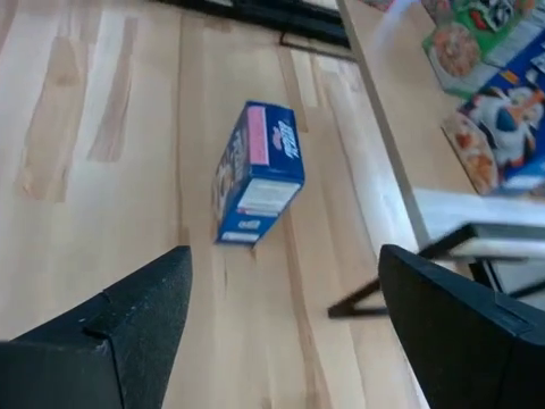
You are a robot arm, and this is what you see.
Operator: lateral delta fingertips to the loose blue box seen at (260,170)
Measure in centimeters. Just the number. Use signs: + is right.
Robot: -1.0
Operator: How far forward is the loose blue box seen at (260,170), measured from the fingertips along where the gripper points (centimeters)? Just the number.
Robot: 15.4
